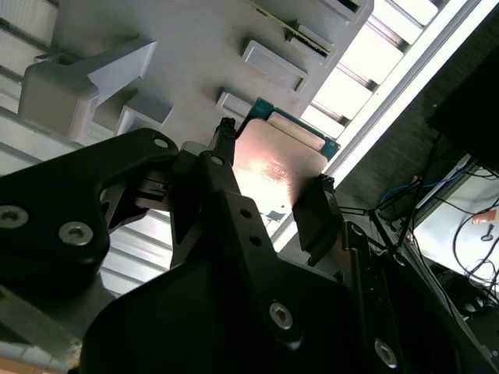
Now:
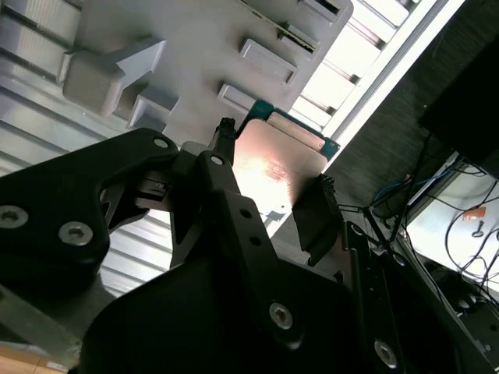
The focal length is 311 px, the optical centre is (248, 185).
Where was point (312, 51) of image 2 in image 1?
[325, 55]
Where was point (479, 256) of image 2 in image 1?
[488, 260]
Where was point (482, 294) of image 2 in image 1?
[490, 298]
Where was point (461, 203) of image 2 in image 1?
[471, 206]
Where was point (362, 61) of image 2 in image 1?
[381, 66]
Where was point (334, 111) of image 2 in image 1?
[348, 121]
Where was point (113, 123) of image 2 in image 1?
[98, 133]
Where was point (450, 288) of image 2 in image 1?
[456, 292]
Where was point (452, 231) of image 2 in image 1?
[460, 235]
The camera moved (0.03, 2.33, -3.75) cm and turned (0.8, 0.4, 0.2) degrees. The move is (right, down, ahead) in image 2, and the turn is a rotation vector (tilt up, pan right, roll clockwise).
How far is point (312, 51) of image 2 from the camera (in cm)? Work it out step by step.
Match in image 1: (325, 55)
Lens distortion: small
Corrected for the turn = (325, 55) rotated by (-0.8, -0.4, -0.2) degrees = (322, 60)
Shift in x = 322 - 312 = 10 px
Pixels from centre = 322 - 248 = 74 px
Depth = (focal length × move right - pixels from centre × move ahead) / shift = (311 × 0.03 - 74 × (-3.75)) / 10 = (9.33 - (-277.5)) / 10 = 286.83 / 10 = 28.7 cm
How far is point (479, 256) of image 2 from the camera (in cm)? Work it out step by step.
Match in image 1: (488, 260)
Lens distortion: small
Corrected for the turn = (488, 260) rotated by (-0.8, -0.4, -0.2) degrees = (486, 263)
Shift in x = 486 - 479 = 7 px, too small to triangulate
Estimated depth ≈ 144.1 cm
